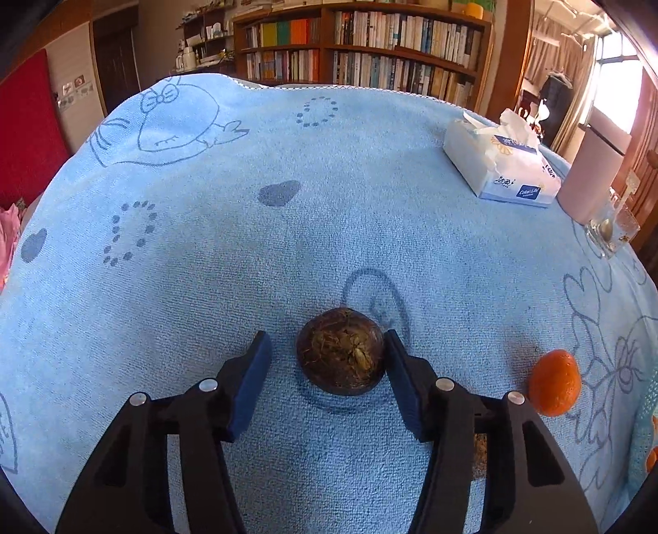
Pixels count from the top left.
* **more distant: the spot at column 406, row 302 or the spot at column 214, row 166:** The spot at column 214, row 166
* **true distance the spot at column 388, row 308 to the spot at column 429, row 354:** 34 mm
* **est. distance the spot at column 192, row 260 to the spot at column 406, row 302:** 133 mm
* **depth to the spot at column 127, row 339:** 112 mm
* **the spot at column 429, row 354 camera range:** 120 mm
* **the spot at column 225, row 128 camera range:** 257 mm
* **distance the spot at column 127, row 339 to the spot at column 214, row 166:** 169 mm
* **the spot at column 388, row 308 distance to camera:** 135 mm
